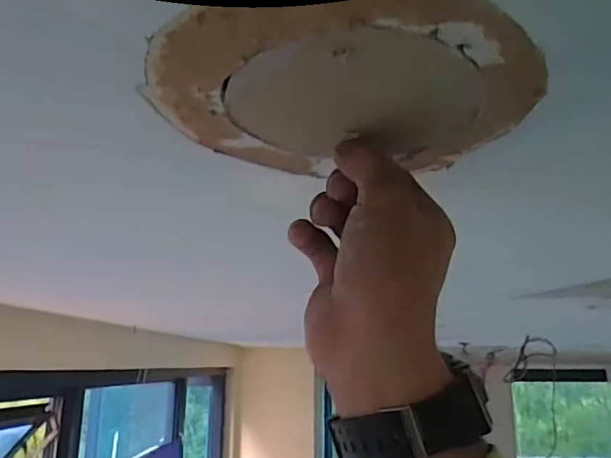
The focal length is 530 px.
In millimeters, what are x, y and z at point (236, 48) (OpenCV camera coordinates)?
(-27, -70, 206)

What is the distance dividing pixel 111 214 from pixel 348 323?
4.919 feet

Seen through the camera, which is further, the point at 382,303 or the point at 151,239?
the point at 151,239

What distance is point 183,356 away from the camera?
6.042 feet

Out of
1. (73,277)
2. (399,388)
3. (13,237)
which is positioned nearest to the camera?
(399,388)

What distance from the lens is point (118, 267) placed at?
5.405 ft

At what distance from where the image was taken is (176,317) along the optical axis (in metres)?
1.764

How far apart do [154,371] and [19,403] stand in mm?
426

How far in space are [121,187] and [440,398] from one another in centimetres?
151.8

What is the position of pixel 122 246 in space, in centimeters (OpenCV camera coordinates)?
(-56.4, 5.5, 163.9)

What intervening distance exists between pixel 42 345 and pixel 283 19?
1599 millimetres

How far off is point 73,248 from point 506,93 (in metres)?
1.526

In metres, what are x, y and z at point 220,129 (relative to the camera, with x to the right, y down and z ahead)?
(-0.044, -0.051, 0.275)

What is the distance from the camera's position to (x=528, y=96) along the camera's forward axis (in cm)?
23.3

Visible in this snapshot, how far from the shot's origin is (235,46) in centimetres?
20.4

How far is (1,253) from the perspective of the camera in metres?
1.403

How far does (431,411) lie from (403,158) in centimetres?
14.7

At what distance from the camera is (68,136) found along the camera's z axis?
4.790 ft

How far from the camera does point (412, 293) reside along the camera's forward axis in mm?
229

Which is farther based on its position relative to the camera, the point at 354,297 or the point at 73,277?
the point at 73,277

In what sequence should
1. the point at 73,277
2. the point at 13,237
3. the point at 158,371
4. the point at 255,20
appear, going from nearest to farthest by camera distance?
the point at 255,20
the point at 13,237
the point at 73,277
the point at 158,371

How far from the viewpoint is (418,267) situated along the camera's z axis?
9.29 inches

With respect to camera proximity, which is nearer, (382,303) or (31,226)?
(382,303)
